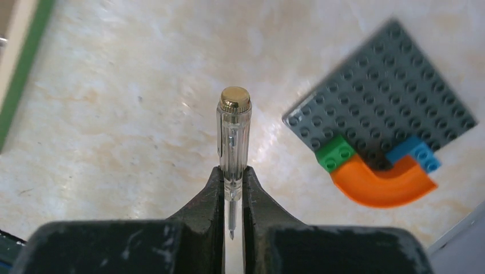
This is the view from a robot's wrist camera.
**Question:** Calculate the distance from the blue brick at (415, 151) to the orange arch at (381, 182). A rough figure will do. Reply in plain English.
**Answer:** ~0.04 metres

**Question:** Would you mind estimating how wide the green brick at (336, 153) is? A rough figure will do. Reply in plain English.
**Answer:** Looks like 0.03 metres.

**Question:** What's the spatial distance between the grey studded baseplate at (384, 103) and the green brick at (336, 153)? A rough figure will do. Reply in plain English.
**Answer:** Around 0.06 metres.

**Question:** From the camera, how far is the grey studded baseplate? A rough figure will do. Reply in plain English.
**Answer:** It's roughly 0.23 metres from the lens.

